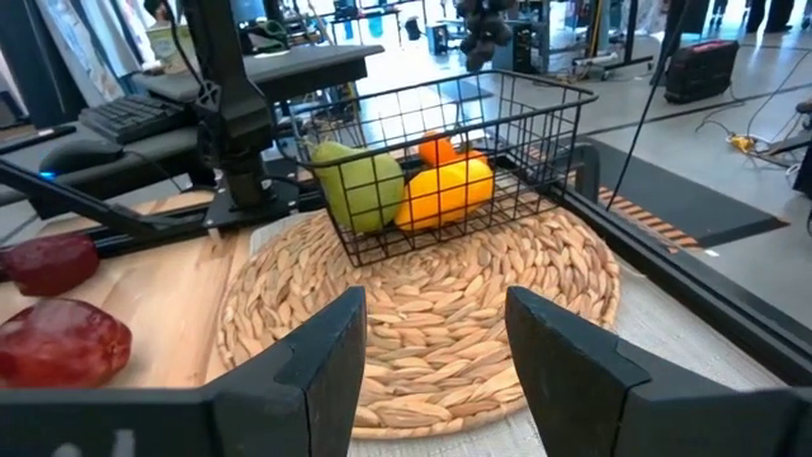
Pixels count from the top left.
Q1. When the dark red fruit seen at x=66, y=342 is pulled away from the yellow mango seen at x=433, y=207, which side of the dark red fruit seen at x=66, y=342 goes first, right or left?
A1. left

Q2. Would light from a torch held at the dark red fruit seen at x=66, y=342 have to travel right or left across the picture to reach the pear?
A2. right

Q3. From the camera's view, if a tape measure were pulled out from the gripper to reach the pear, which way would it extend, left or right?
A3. left

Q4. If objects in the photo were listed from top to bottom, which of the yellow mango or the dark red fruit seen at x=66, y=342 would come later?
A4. the dark red fruit

